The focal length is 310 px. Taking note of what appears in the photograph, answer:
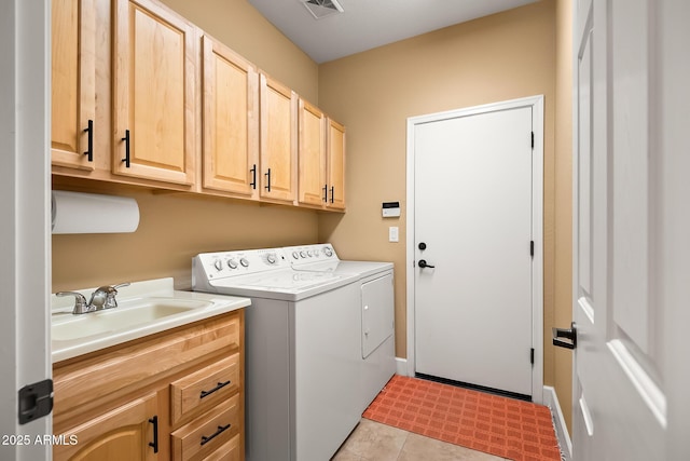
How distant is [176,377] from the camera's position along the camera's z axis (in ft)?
3.79

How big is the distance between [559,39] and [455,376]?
2485mm

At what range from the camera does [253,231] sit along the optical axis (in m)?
2.29

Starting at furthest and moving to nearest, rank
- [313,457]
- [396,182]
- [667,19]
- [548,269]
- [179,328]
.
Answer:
[396,182] → [548,269] → [313,457] → [179,328] → [667,19]

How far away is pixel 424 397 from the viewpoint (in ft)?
7.41

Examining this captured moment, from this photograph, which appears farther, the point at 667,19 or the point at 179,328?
the point at 179,328

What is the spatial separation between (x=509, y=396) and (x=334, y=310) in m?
1.60

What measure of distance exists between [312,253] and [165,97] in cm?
158

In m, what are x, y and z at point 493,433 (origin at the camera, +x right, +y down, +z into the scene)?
(0.89, 1.22, 1.86)

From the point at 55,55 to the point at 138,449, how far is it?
4.34ft

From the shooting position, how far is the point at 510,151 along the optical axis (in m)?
2.29

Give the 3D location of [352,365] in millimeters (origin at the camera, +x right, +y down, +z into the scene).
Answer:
(42, 815, 1875)

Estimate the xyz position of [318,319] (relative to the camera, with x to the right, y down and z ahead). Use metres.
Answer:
(-0.13, 0.44, 1.54)

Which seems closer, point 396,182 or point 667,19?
point 667,19

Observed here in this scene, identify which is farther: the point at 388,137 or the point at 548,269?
the point at 388,137

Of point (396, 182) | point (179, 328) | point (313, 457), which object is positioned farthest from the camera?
point (396, 182)

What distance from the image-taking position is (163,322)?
1092 millimetres

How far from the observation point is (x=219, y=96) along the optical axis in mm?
1606

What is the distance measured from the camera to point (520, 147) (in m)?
2.26

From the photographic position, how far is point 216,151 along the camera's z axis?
62.6 inches

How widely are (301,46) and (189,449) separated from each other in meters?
2.95

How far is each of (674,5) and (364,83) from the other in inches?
110

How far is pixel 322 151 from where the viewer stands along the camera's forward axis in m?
2.53
